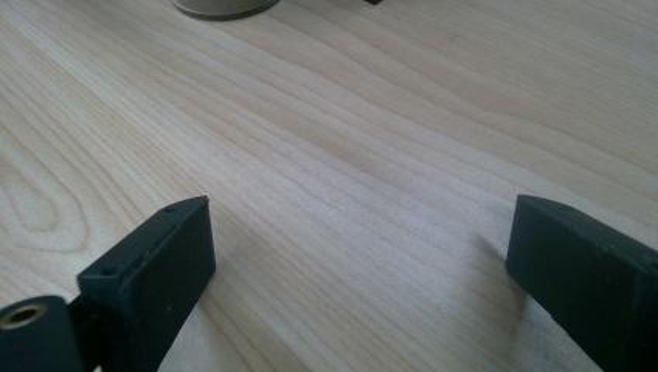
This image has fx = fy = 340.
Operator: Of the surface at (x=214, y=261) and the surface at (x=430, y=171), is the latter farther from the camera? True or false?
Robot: True
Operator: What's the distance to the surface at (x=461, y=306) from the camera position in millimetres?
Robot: 95 millimeters
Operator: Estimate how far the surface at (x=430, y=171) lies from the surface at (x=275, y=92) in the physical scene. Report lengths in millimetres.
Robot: 67 millimeters
